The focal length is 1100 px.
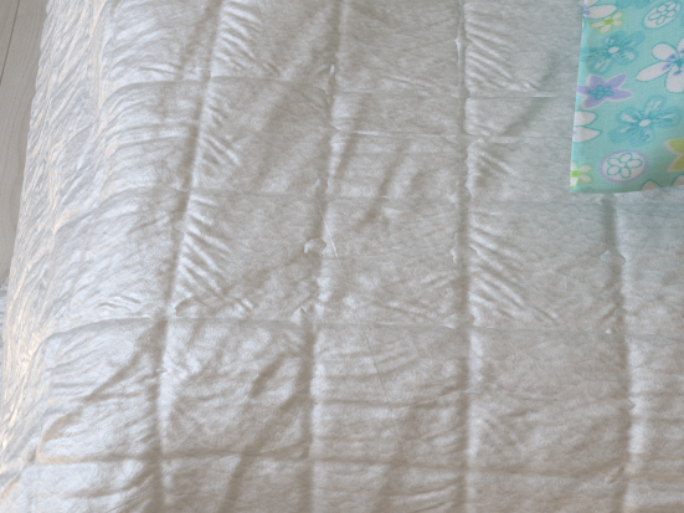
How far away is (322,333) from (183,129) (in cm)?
16

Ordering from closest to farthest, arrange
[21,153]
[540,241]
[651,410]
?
[651,410] < [540,241] < [21,153]

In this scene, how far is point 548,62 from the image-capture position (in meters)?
0.69

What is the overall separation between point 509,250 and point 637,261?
7 centimetres

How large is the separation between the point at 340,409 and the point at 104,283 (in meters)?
0.16

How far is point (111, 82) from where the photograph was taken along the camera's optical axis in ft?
2.32

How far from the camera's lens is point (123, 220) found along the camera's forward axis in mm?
641

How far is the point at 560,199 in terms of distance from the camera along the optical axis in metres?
0.64

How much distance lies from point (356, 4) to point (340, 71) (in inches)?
2.1

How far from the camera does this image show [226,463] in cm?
60

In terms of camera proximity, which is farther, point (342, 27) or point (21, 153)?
point (21, 153)

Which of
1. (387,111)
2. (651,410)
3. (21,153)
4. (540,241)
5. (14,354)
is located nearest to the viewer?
(651,410)

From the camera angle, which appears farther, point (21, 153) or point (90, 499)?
point (21, 153)

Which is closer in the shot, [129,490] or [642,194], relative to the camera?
[129,490]

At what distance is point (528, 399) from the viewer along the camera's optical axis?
0.59 metres

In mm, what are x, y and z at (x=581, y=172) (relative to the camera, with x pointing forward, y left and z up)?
(577, -124, 44)

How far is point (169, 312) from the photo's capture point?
2.00 feet

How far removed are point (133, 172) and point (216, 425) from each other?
16 centimetres

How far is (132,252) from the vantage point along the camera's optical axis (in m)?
0.63

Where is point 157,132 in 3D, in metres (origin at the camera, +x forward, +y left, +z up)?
(0.66, 0.11, 0.08)

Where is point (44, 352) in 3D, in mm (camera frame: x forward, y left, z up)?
(650, 177, -57)

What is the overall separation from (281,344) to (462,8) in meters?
0.27

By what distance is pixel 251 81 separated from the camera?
2.21ft
